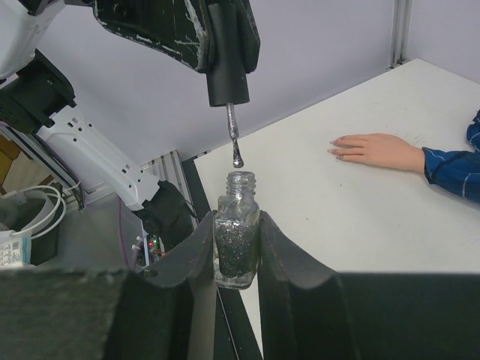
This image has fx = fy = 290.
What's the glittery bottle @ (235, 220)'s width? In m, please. approx. 0.017 m
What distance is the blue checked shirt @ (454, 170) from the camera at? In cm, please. approx. 49.4 cm
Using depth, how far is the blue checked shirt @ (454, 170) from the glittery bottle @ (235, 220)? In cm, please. approx. 53.3 cm
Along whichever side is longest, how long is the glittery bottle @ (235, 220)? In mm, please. approx. 46 mm
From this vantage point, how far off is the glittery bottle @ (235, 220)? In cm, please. approx. 10.9 cm
